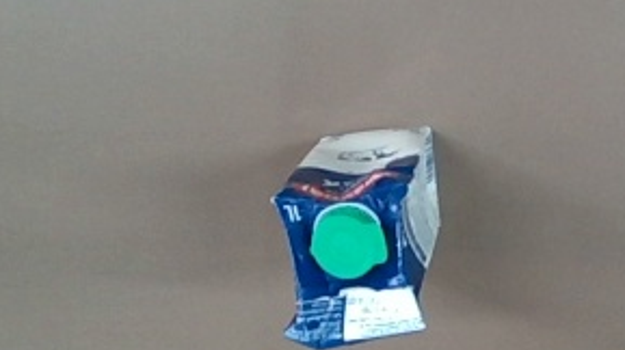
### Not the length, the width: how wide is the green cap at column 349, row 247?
The green cap at column 349, row 247: about 34 mm.

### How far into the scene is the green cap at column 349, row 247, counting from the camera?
The green cap at column 349, row 247 sits about 377 mm away.

